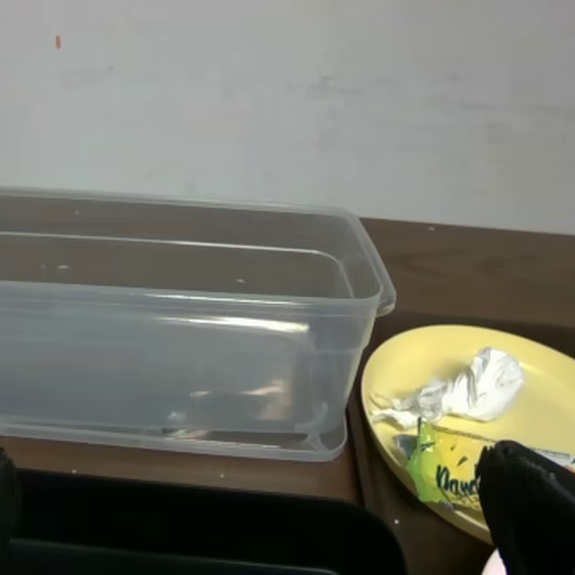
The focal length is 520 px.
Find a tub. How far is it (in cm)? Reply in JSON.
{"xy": [80, 320], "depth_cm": 26.4}
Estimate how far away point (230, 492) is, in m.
0.23
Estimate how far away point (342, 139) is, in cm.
56.4
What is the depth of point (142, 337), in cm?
27.1
